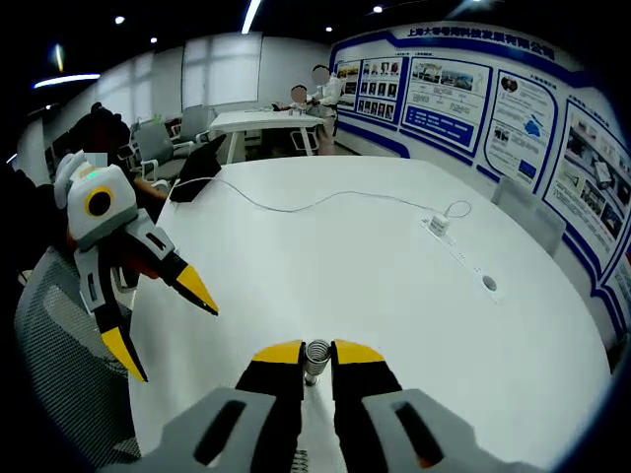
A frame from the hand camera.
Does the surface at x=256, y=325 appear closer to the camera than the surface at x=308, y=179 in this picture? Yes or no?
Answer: Yes.
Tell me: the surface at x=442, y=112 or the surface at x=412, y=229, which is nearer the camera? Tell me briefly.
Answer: It's the surface at x=412, y=229.
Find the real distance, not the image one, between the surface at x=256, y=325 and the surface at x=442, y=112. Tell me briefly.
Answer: Straight line: 260.3 cm.
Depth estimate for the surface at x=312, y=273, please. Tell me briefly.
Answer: Looks like 29.9 cm.
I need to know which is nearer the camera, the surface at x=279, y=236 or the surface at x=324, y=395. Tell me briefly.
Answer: The surface at x=324, y=395 is nearer.
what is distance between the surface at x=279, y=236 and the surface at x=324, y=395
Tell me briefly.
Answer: Close to 26.3 cm.
